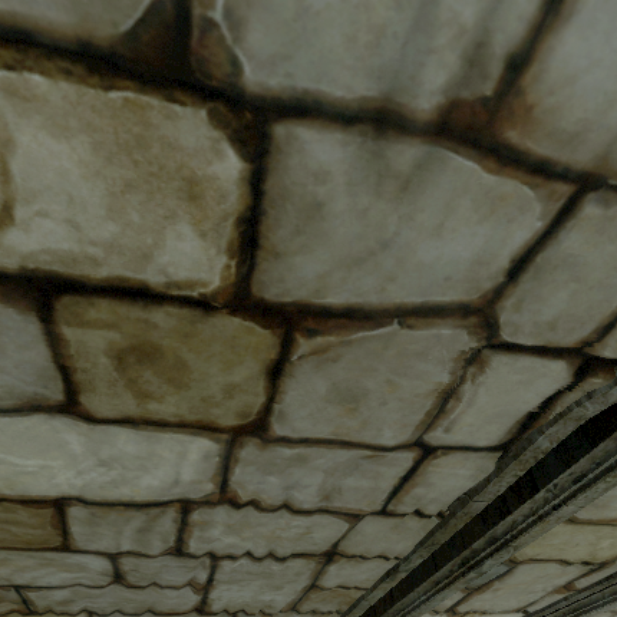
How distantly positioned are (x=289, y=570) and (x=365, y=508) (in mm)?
544

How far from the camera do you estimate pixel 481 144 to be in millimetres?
546

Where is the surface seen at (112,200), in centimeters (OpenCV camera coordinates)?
(-24, -13, 58)

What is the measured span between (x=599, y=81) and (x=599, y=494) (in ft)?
3.73

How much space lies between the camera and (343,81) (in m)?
0.49

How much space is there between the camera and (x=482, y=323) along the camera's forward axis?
2.47ft

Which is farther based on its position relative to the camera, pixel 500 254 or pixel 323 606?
pixel 323 606

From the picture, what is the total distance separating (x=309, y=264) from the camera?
659 mm

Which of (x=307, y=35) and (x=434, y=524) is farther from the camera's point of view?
(x=434, y=524)

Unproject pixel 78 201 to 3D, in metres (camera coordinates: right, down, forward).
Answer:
(-0.28, -0.13, 0.57)

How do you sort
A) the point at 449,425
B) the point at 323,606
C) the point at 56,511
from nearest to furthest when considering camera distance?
the point at 449,425 → the point at 56,511 → the point at 323,606

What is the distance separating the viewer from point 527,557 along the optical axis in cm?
159

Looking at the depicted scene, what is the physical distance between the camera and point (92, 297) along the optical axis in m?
0.69

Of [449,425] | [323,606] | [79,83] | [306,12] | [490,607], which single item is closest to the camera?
[306,12]

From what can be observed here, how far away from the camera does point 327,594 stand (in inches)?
70.9

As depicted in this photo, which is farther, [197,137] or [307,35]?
[197,137]

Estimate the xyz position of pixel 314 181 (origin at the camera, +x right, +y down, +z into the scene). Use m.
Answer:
(0.01, -0.15, 0.57)

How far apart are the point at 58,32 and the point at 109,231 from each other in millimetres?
225

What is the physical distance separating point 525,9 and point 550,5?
2cm

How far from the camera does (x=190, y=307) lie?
2.32 ft

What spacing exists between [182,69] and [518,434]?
0.96 m

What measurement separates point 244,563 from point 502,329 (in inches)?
48.6

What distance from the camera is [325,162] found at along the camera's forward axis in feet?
1.82
